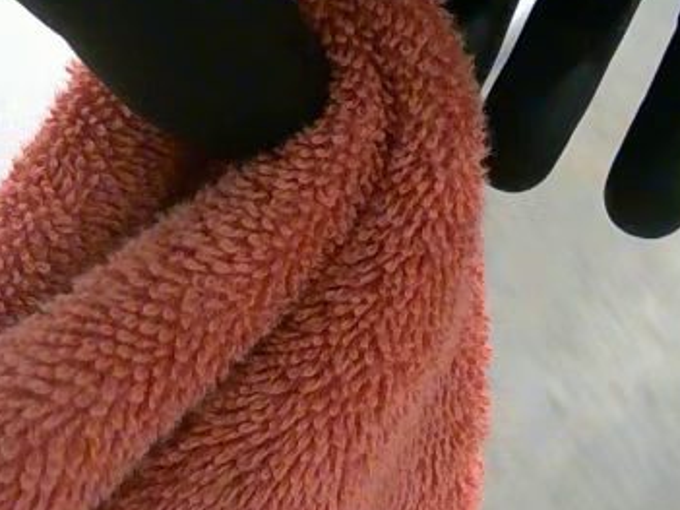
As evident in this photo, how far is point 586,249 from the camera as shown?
32.48 inches

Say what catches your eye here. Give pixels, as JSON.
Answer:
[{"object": "towel", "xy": [192, 398]}]

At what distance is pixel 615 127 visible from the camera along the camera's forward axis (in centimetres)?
90.6

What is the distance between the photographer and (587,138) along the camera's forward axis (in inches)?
36.15

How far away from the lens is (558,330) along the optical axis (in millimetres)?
784

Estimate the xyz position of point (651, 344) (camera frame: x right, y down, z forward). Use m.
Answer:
(0.305, 0.087, 0.725)

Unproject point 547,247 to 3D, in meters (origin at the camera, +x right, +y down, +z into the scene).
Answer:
(0.236, -0.009, 0.853)

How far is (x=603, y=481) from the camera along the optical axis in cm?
67.4

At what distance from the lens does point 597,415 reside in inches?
28.00

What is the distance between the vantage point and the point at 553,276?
827 millimetres

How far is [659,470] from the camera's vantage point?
0.655m
